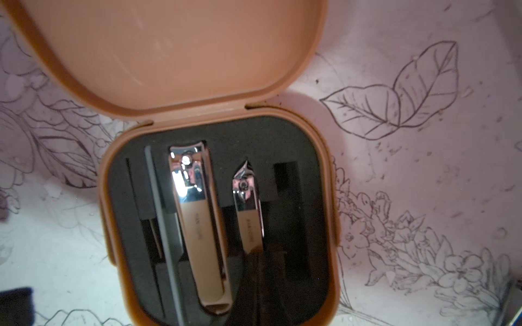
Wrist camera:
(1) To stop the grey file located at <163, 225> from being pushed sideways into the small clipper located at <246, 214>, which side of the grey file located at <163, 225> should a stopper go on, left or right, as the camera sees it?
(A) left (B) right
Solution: B
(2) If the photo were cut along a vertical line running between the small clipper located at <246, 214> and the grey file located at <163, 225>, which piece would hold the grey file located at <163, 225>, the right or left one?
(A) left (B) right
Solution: A
